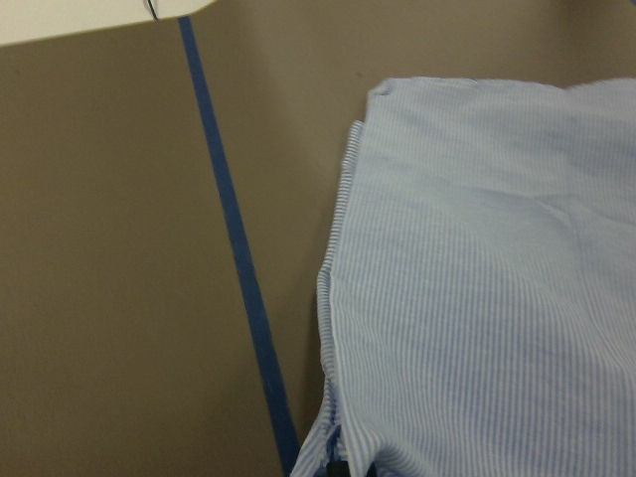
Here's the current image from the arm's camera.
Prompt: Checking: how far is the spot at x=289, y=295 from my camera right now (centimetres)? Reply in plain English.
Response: 25.2 cm from the camera.

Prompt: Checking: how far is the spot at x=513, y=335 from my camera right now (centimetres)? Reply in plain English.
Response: 22.5 cm from the camera.

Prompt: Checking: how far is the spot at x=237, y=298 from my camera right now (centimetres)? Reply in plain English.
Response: 25.3 cm from the camera.

